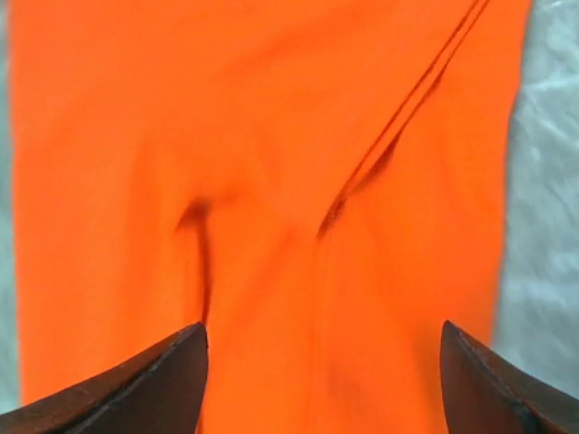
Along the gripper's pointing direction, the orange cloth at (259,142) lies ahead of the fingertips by 10.9 centimetres.
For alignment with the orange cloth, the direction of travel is left.
